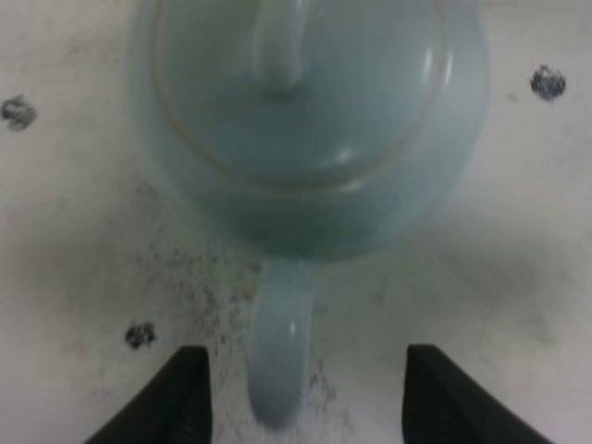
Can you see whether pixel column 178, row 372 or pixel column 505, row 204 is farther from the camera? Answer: pixel column 505, row 204
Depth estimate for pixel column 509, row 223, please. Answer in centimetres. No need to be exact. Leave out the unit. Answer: 17
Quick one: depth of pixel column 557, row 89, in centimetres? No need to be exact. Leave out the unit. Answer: 18
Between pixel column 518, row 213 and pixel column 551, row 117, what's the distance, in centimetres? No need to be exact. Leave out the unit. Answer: 3
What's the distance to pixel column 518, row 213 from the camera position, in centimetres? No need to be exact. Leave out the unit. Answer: 17
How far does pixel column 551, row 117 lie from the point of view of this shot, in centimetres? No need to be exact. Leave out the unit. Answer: 18
